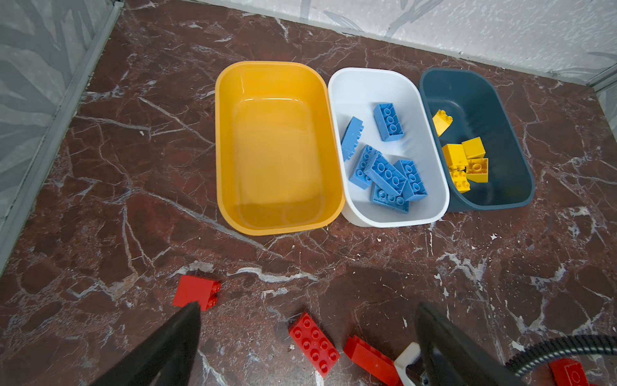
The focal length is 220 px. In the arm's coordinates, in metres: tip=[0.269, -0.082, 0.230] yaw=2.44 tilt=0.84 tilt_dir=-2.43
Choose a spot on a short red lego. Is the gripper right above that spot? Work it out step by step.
Short red lego: pixel (309, 338)
Spot straight below the gripper: (278, 291)
Error right in the picture ≈ 0.040 m
Error up in the picture ≈ -0.051 m
Picture right, in the arm's axes = (cos(yaw), sin(yaw)) = (cos(2.44), sin(2.44)) = (-0.764, 0.645)
Picture up, in the arm's axes = (-sin(yaw), cos(yaw)) = (-0.645, -0.764)
Move = error right * picture right + error up * picture up = 0.040 * (-0.764, 0.645) + (-0.051) * (-0.645, -0.764) = (0.002, 0.065) m
Goal = tip + move = (0.269, -0.082) + (0.002, 0.065) = (0.271, -0.017) m
Length of the move = sqrt(0.002^2 + 0.065^2) = 0.065 m
Lined up (within 0.02 m)? 0.065 >= 0.02, so no
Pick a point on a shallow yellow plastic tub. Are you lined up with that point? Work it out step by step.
Shallow yellow plastic tub: pixel (279, 181)
Spot straight below the gripper: (278, 291)
Error right in the picture ≈ -0.004 m
Error up in the picture ≈ 0.150 m
Picture right, in the arm's axes = (cos(yaw), sin(yaw)) = (cos(2.44), sin(2.44)) = (-0.764, 0.645)
Picture up, in the arm's axes = (-sin(yaw), cos(yaw)) = (-0.645, -0.764)
Move = error right * picture right + error up * picture up = -0.004 * (-0.764, 0.645) + 0.150 * (-0.645, -0.764) = (-0.094, -0.117) m
Goal = tip + move = (0.269, -0.082) + (-0.094, -0.117) = (0.175, -0.199) m
Length of the move = sqrt((-0.094)^2 + (-0.117)^2) = 0.150 m
Lined up (within 0.02 m)? 0.150 >= 0.02, so no
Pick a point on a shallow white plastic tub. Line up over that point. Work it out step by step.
Shallow white plastic tub: pixel (358, 87)
Spot straight below the gripper: (278, 291)
Error right in the picture ≈ 0.127 m
Error up in the picture ≈ 0.309 m
Picture right, in the arm's axes = (cos(yaw), sin(yaw)) = (cos(2.44), sin(2.44)) = (-0.764, 0.645)
Picture up, in the arm's axes = (-sin(yaw), cos(yaw)) = (-0.645, -0.764)
Move = error right * picture right + error up * picture up = 0.127 * (-0.764, 0.645) + 0.309 * (-0.645, -0.764) = (-0.296, -0.154) m
Goal = tip + move = (0.269, -0.082) + (-0.296, -0.154) = (-0.027, -0.236) m
Length of the move = sqrt((-0.296)^2 + (-0.154)^2) = 0.334 m
Lined up before the move (within 0.02 m)? 0.334 >= 0.02, so no
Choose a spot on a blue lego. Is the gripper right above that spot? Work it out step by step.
Blue lego: pixel (388, 125)
Spot straight below the gripper: (278, 291)
Error right in the picture ≈ 0.188 m
Error up in the picture ≈ 0.257 m
Picture right, in the arm's axes = (cos(yaw), sin(yaw)) = (cos(2.44), sin(2.44)) = (-0.764, 0.645)
Picture up, in the arm's axes = (-sin(yaw), cos(yaw)) = (-0.645, -0.764)
Move = error right * picture right + error up * picture up = 0.188 * (-0.764, 0.645) + 0.257 * (-0.645, -0.764) = (-0.309, -0.075) m
Goal = tip + move = (0.269, -0.082) + (-0.309, -0.075) = (-0.040, -0.157) m
Length of the move = sqrt((-0.309)^2 + (-0.075)^2) = 0.318 m
Lined up (within 0.02 m)? 0.318 >= 0.02, so no
